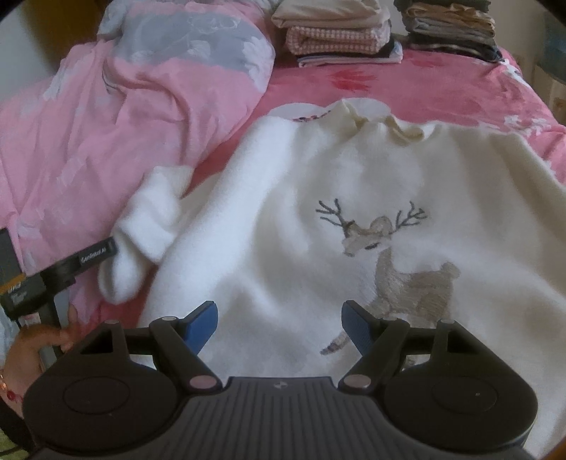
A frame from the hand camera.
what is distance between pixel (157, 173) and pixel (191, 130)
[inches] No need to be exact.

5 inches.

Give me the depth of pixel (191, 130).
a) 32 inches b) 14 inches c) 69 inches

b)

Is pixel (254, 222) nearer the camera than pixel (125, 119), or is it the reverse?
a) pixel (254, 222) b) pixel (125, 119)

a)

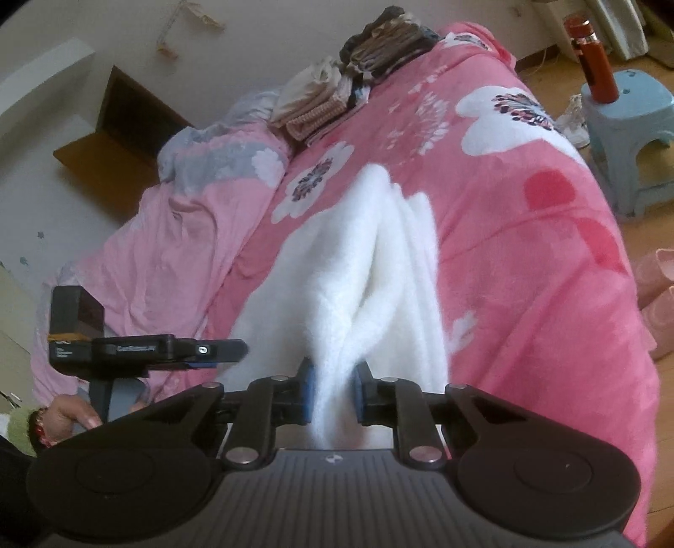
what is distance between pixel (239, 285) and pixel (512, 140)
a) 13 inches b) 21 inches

b)

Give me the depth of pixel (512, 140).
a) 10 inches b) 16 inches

a)

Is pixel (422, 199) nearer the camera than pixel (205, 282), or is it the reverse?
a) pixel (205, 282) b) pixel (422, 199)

b)

